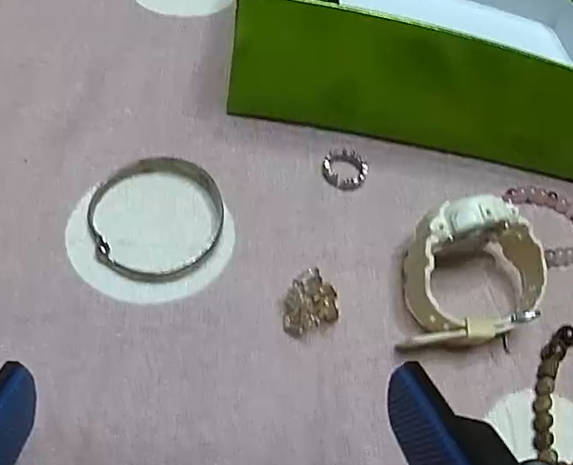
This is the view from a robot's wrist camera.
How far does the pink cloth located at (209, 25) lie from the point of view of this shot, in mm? About 317 mm from the camera.
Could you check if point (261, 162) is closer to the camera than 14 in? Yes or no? Yes
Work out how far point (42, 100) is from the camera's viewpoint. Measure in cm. It's roughly 25.4 cm from the lens.
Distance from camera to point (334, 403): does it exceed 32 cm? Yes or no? No
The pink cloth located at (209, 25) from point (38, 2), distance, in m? Around 0.125 m, point to point.
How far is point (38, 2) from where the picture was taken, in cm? It's about 31.1 cm away.
